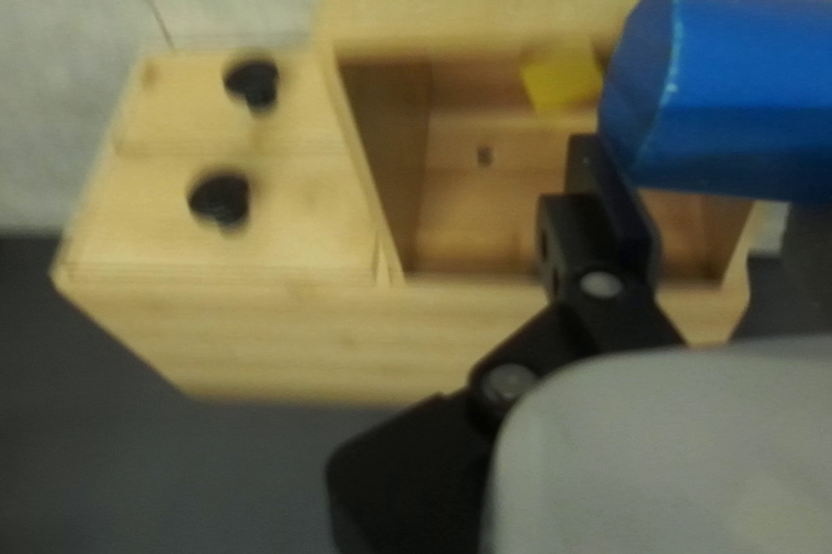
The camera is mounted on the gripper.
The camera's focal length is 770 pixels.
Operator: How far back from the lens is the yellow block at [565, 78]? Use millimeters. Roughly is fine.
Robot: 412 millimetres.
